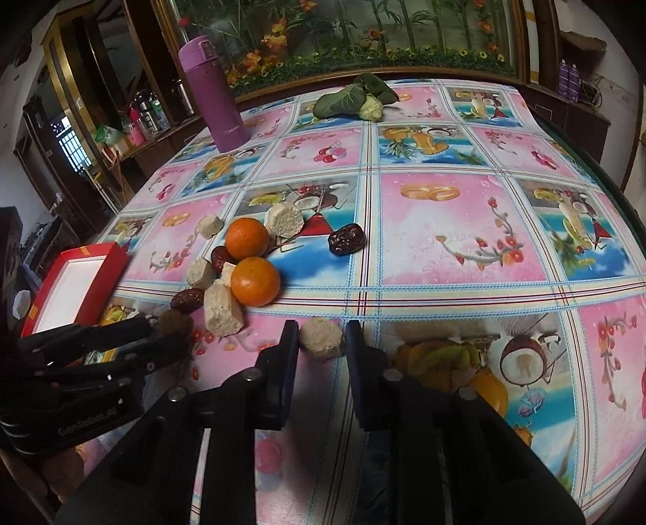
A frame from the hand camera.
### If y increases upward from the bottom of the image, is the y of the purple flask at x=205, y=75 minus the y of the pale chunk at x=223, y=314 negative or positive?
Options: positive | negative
positive

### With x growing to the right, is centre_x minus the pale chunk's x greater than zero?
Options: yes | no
yes

